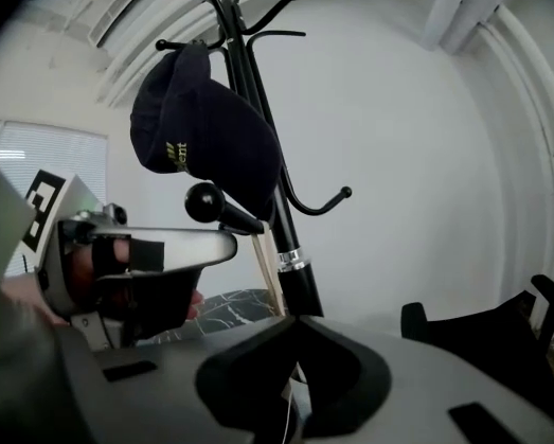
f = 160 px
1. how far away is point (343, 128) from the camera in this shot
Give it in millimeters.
701
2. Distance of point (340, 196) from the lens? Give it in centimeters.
25.3
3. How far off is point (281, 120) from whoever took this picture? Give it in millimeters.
784
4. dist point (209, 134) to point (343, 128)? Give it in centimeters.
78.5
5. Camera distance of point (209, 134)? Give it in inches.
5.4
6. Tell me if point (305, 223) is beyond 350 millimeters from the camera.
yes
